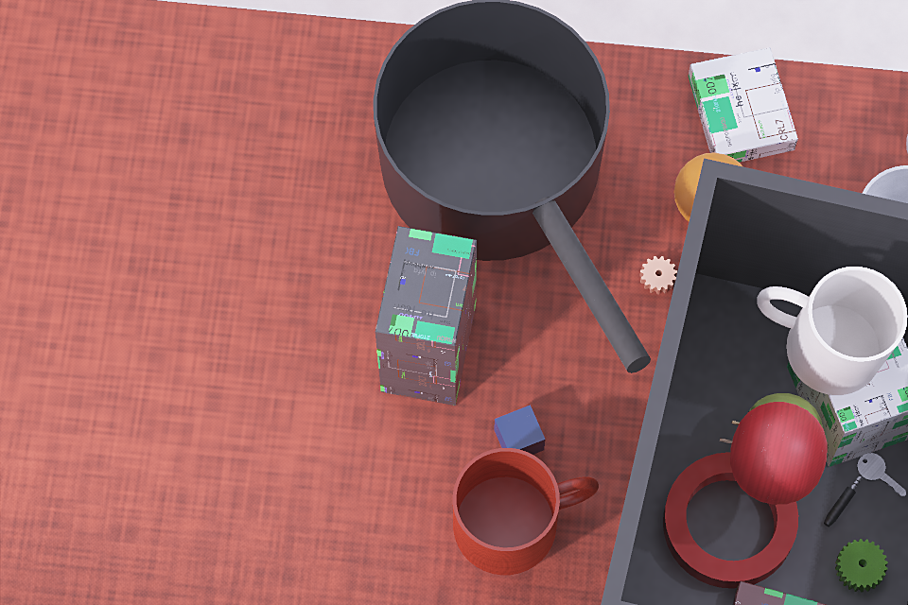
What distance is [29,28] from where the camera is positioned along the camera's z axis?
2.377m

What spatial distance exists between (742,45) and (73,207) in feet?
3.462

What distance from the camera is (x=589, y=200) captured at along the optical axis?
91.05 inches

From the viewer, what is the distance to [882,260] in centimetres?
216.3

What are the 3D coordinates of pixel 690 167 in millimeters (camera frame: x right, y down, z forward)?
(204, -116, 2270)

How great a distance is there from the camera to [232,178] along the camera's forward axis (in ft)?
7.632

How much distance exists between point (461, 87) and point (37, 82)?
379mm

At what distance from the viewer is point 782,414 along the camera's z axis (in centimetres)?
208.3

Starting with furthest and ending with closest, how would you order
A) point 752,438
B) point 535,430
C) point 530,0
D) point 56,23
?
1. point 530,0
2. point 56,23
3. point 535,430
4. point 752,438

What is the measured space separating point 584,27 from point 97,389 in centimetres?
104.4

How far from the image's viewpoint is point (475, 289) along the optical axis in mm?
2235

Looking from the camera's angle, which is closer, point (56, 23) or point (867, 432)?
point (867, 432)

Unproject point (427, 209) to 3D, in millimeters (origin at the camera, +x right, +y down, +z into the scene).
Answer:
(-22, -79, 2221)

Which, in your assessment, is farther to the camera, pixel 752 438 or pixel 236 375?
pixel 236 375

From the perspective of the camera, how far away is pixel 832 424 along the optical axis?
2.168 meters

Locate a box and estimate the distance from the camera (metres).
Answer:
(427, 315), 2.113 metres

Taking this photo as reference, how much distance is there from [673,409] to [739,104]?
0.282 metres

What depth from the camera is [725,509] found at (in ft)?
7.281
